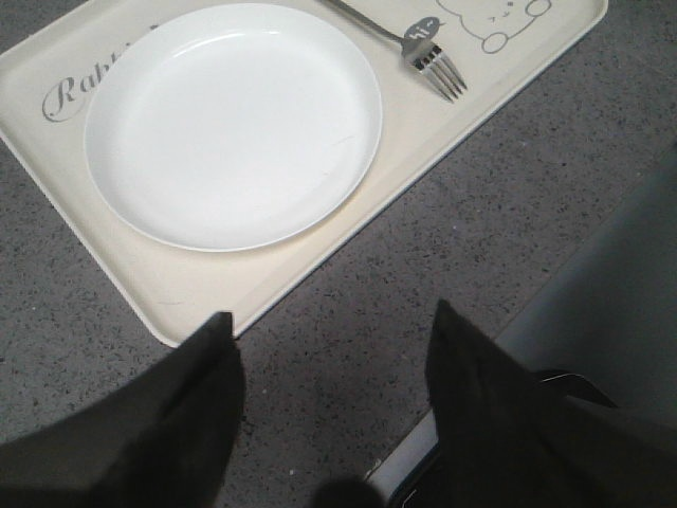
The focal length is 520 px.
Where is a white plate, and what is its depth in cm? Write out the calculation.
Location: (234, 127)
Edges: (86, 151), (380, 102)
Size in the image = √((380 − 86)² + (151 − 102)²) = 298 px
True size ≈ 18.3 cm
Distance = focal length × true size / size in the image = 520 × 18.3 / 298 = 31.9 cm
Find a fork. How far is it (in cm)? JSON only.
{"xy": [421, 53], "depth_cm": 33.8}
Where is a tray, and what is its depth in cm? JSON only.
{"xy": [499, 47], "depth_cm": 35.8}
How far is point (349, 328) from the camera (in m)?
0.284
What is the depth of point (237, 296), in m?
0.293
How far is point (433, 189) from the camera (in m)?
0.317
